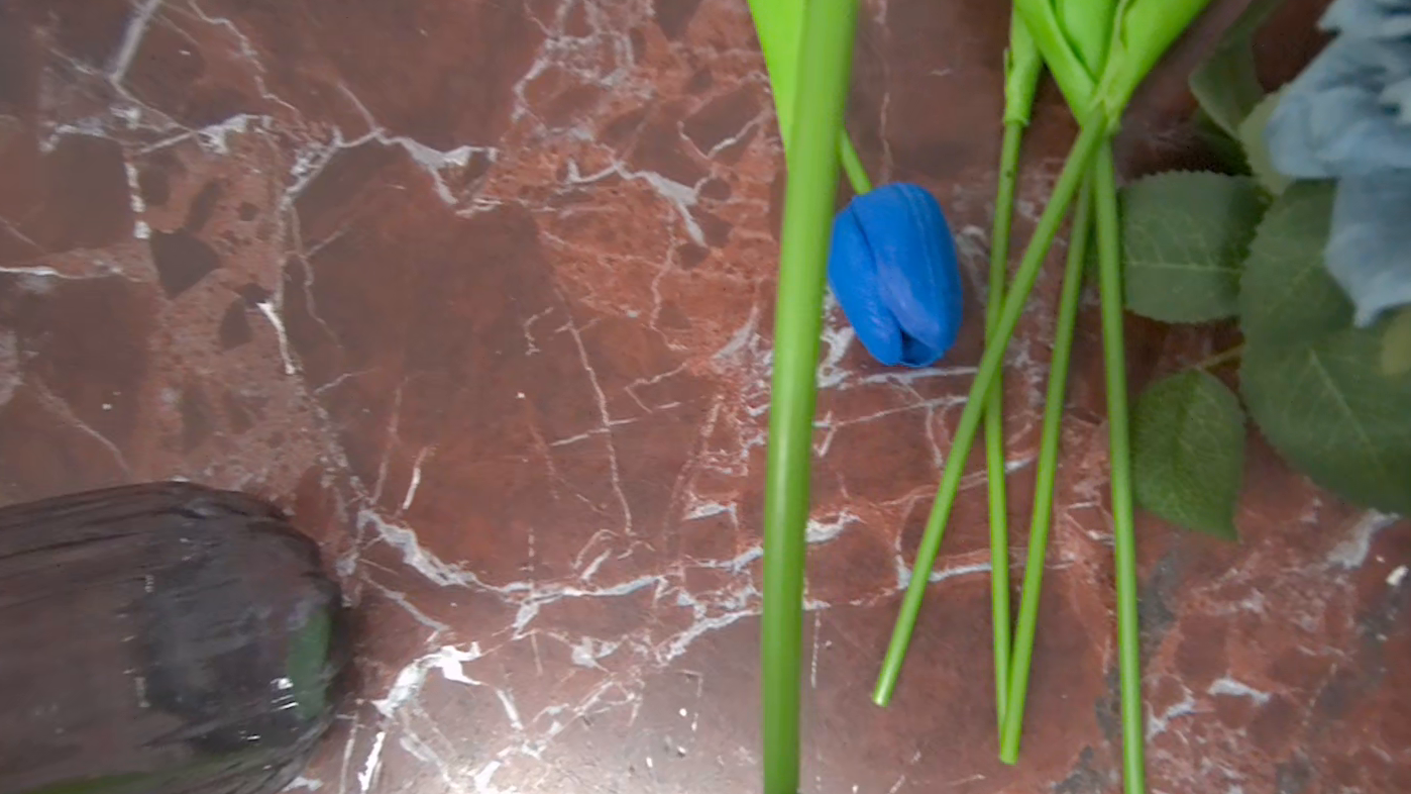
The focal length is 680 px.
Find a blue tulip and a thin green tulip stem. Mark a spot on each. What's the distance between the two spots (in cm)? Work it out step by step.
Blue tulip: pixel (892, 252), depth: about 17.3 cm
Thin green tulip stem: pixel (1081, 226), depth: about 19.2 cm
Gap across the image: about 5.8 cm
Depth gap = 19.2 - 17.3 = 1.9 cm
Total distance = sqrt(gap across the image^2 + depth gap^2) = sqrt(5.8^2 + 1.9^2) = 6.1 cm
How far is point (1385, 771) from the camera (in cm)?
18.0
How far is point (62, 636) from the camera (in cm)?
17.2
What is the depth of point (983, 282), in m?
0.20
